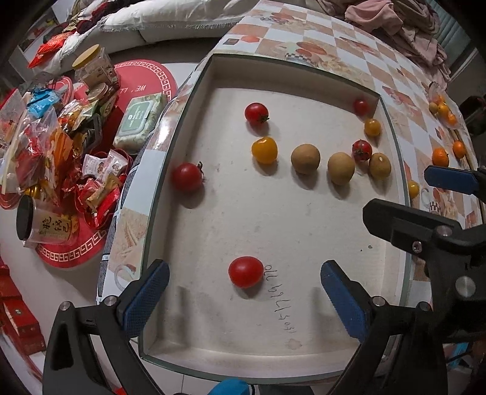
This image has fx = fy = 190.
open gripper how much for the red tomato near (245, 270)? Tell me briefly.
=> The red tomato near (245, 270) is approximately 24mm in width.
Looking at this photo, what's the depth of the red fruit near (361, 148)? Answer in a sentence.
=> By my estimate, the red fruit near (361, 148) is 147mm from the camera.
